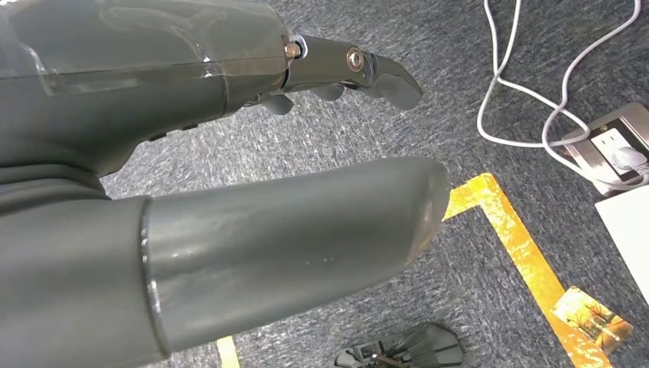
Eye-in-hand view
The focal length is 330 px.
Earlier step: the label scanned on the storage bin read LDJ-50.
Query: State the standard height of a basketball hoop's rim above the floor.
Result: 10 feet (about 3.05 m)
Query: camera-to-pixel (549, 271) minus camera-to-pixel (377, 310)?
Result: -9.1 centimetres
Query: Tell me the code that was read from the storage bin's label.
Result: LDJ-50
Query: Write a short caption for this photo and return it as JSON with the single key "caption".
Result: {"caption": "A dark robot hand above a grey carpet marked with yellow tape, near a white cable and a power outlet"}
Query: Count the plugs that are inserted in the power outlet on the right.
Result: One plug
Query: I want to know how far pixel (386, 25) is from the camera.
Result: 69.8 centimetres
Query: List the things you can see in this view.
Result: I can see dark robot gripper fingers, a grey carpet, yellow tape, a white cable, a power outlet with a plug in it, a small colorful packet or card, and a dark object at the bottom edge.
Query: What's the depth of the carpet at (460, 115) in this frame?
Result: 60.2 centimetres
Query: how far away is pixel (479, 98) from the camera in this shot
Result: 59.5 centimetres
